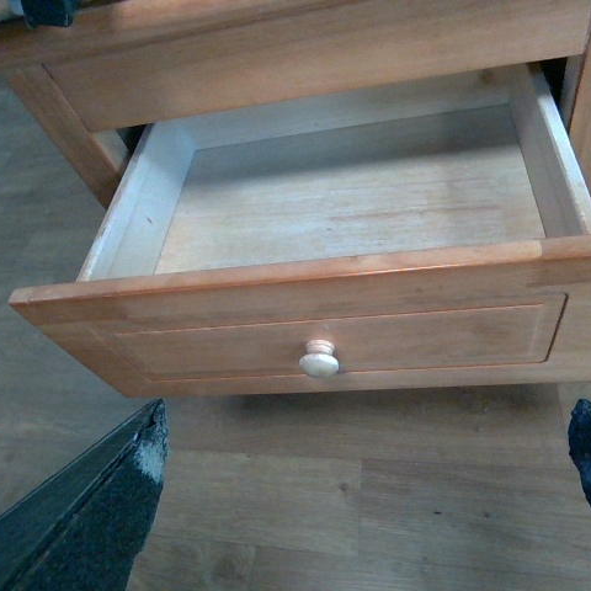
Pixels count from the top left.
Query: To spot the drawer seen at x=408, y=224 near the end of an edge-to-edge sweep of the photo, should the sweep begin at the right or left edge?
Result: left
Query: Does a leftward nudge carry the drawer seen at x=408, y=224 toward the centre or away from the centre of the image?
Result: toward the centre
